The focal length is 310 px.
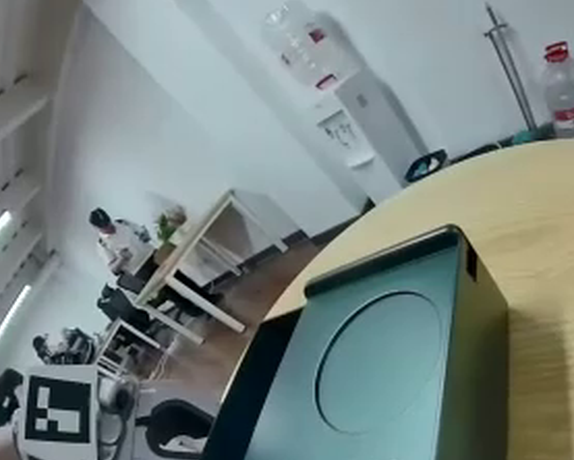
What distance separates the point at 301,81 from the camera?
165.0 cm

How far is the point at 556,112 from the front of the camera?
110.2 centimetres

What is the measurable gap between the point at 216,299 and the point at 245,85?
7.438 ft

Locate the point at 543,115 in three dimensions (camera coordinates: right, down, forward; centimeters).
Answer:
(123.4, -69.9, 126.0)

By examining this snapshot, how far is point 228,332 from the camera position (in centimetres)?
262.2

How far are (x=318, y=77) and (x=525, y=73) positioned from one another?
1.019 meters

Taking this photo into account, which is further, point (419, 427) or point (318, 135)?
point (318, 135)

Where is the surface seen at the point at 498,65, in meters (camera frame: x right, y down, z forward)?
(0.933, -0.890, 1.280)

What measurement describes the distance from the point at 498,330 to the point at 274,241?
2.735m

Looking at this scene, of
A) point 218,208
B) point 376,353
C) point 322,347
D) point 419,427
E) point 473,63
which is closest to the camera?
point 419,427

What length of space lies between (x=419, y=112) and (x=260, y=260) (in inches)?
81.77

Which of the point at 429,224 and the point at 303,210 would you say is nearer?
the point at 429,224

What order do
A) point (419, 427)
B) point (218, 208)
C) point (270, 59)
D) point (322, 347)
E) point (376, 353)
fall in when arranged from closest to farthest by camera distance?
1. point (419, 427)
2. point (376, 353)
3. point (322, 347)
4. point (270, 59)
5. point (218, 208)

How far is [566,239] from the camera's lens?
17.3 centimetres

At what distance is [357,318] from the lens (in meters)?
0.161

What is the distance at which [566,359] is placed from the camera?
115 millimetres

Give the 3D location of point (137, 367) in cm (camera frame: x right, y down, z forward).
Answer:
(-224.7, 179.4, 439.3)

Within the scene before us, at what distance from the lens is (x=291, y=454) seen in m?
0.132

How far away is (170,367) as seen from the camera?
3250 millimetres

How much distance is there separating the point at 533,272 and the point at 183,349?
355.8 centimetres

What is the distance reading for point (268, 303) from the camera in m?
2.403

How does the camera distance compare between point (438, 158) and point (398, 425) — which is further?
point (438, 158)

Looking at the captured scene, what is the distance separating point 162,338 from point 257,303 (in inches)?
93.70
